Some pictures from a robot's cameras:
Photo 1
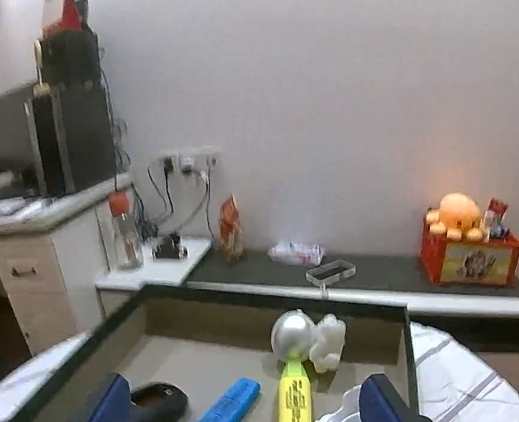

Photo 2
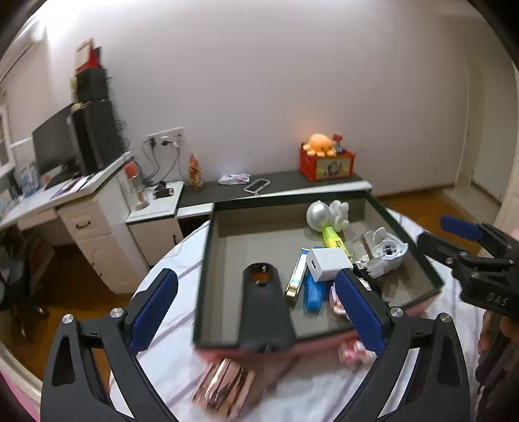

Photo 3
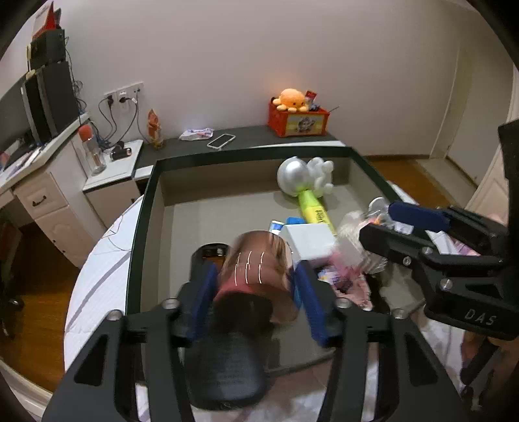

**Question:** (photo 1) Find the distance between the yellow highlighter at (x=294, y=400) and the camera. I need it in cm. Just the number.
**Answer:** 24.8

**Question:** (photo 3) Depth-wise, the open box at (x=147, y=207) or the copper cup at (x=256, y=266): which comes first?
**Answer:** copper cup

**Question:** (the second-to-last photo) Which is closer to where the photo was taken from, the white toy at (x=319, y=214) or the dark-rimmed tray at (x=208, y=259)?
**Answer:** dark-rimmed tray

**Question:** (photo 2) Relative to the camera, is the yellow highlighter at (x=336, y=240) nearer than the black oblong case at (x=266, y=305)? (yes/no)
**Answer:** No.

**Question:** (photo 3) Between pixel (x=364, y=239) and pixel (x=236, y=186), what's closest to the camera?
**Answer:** pixel (x=364, y=239)

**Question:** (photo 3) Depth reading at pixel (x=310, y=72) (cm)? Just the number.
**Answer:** 100.3

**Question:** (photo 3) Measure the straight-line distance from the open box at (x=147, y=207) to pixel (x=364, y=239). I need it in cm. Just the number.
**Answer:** 18.8

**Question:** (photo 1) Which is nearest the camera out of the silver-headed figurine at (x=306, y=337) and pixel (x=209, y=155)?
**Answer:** silver-headed figurine at (x=306, y=337)

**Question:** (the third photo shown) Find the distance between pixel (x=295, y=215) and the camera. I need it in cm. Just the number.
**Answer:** 23.4

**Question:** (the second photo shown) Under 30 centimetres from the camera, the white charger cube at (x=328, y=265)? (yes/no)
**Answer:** Yes.

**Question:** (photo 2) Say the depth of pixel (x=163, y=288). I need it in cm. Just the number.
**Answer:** 8.8

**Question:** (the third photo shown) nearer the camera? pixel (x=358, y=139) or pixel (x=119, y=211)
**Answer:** pixel (x=119, y=211)

